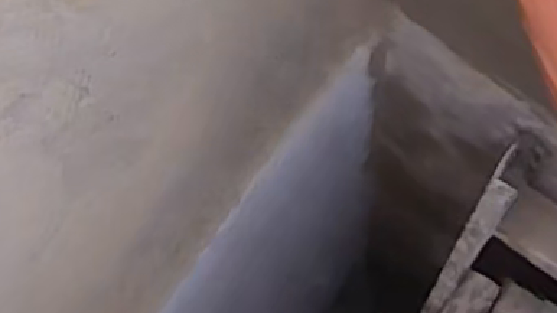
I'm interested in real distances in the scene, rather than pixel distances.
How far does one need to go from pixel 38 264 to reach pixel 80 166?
0.085 meters

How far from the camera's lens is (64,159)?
52.9 centimetres

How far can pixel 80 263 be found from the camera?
0.654 meters

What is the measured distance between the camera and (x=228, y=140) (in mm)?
791

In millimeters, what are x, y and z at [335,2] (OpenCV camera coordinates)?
(57, -151, 823)

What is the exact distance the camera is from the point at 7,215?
51.0 centimetres

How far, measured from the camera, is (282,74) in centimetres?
81.1

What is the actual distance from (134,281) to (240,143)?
170 millimetres

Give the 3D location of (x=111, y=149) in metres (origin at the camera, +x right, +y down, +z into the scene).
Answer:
(-0.114, -0.004, 0.579)

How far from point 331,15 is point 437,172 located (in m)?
0.690

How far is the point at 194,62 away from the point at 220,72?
69mm

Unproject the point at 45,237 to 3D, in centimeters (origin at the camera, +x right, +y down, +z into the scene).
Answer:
(-15.7, 5.5, 56.9)

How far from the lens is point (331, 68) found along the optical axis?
94.8 centimetres

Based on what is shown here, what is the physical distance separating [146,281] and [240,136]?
0.577 feet

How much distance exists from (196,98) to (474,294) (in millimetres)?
895

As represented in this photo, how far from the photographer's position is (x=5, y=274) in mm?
552

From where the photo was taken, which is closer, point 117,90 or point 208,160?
point 117,90

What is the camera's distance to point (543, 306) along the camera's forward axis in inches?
53.53

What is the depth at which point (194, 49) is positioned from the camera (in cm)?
59.3
